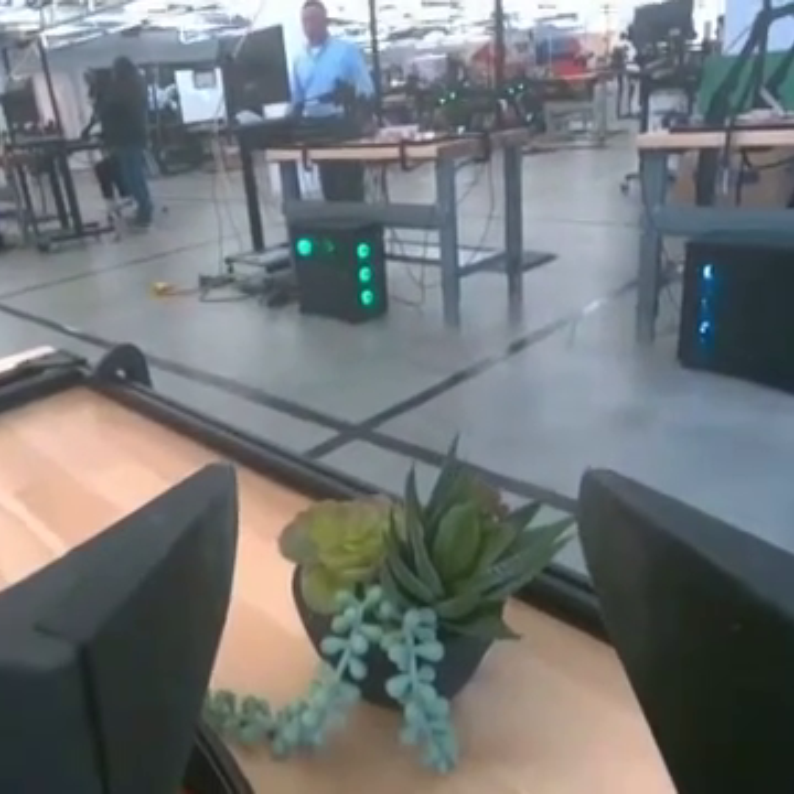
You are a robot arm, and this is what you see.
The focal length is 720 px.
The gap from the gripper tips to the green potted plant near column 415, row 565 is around 0.199 meters.
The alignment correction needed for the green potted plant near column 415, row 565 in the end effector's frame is 0.020 meters right and 0.116 meters down.
